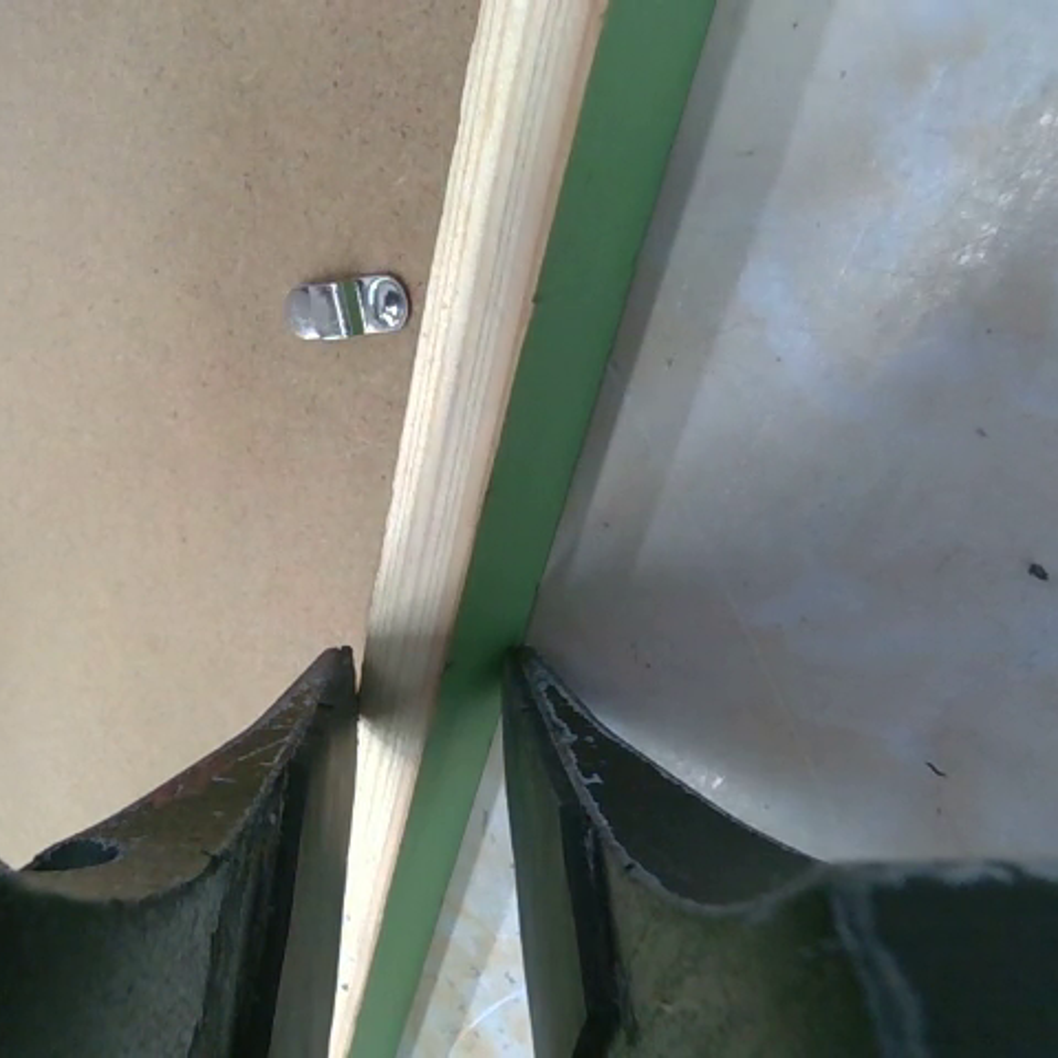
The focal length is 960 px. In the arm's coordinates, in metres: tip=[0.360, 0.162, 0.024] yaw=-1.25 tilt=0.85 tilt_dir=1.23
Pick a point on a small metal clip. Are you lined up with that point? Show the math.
Small metal clip: at (358, 307)
Going straight down, the gripper lands at: (433, 666)
Offset right in the image ≈ -0.010 m
Offset up in the image ≈ 0.055 m
Image right, in the arm's axes = (cos(yaw), sin(yaw)) = (cos(-1.25), sin(-1.25)) = (0.315, -0.949)
Image up, in the arm's axes = (-sin(yaw), cos(yaw)) = (0.949, 0.315)
Move = offset right * image right + offset up * image up = -0.010 * (0.315, -0.949) + 0.055 * (0.949, 0.315) = (0.049, 0.027) m
New position = tip + move = (0.360, 0.162) + (0.049, 0.027) = (0.409, 0.189) m
Distance to move = sqrt(0.049^2 + 0.027^2) = 0.056 m
Lined up (within 0.02 m)? 0.056 >= 0.02, so no
